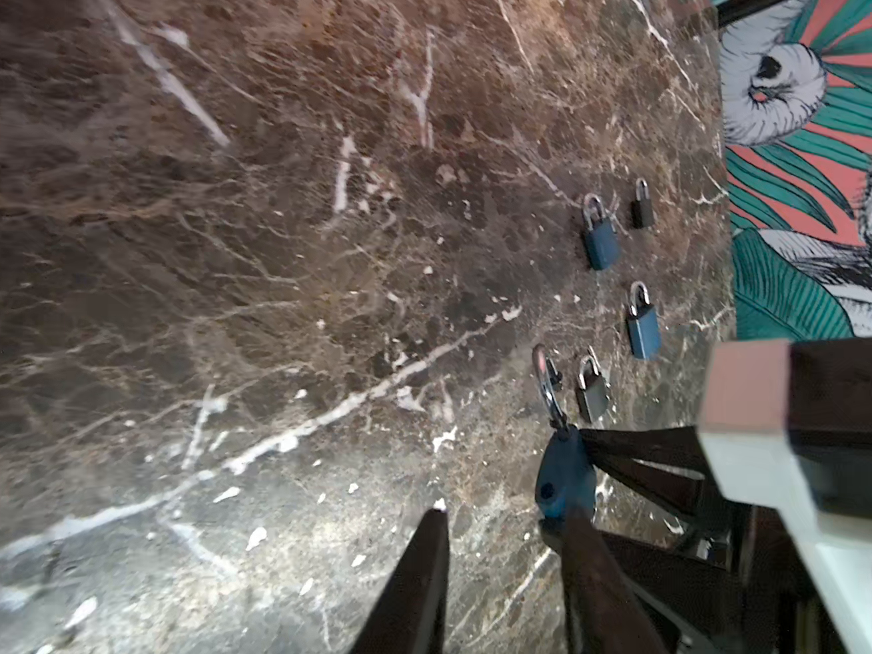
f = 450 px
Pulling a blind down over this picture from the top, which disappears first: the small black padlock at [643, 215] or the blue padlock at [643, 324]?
The small black padlock
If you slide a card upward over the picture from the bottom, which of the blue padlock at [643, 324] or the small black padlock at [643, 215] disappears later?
The small black padlock
